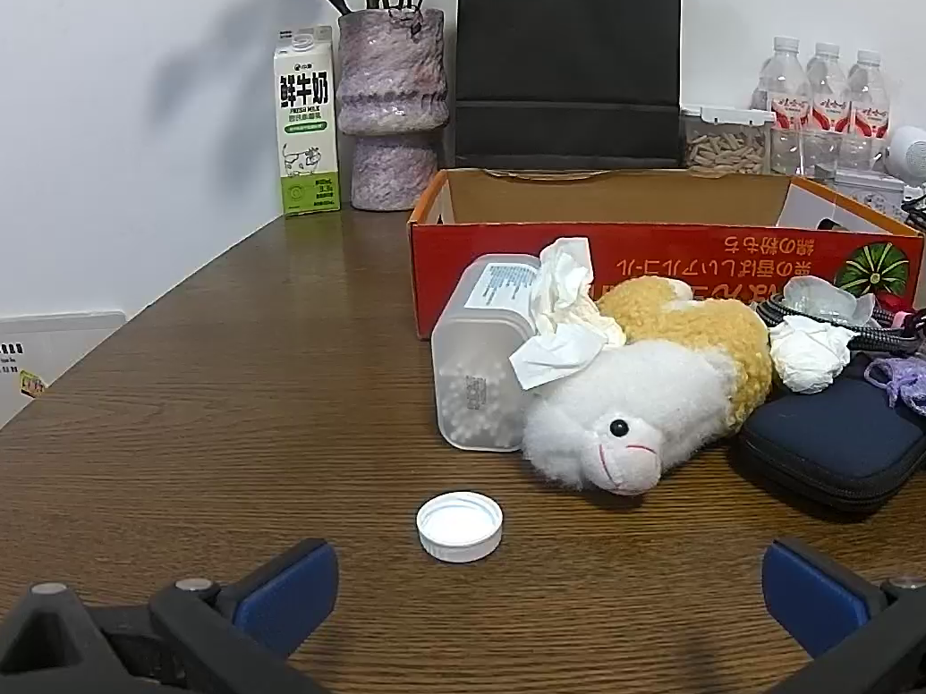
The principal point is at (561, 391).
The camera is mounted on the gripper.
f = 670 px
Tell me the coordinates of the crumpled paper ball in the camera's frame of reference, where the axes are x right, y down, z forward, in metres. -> (0.112, -0.011, 0.277)
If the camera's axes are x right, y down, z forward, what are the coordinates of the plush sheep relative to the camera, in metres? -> (0.036, 0.008, 0.249)
